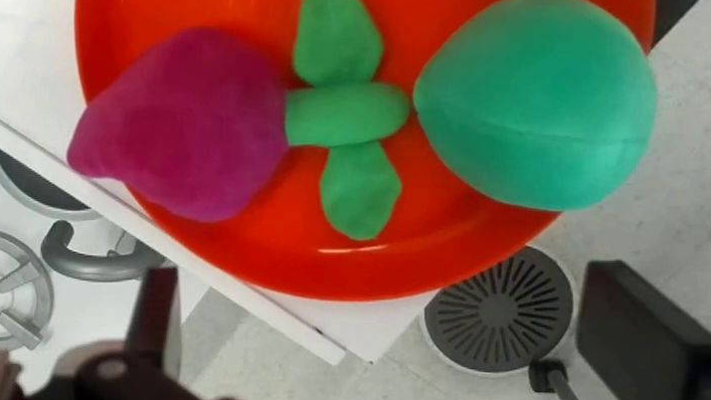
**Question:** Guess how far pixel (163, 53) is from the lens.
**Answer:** 22.7 cm

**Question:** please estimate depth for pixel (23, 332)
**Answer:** 68.0 cm

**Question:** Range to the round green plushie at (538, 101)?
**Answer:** 20.8 cm

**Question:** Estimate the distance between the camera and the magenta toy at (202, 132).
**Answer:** 22.0 cm

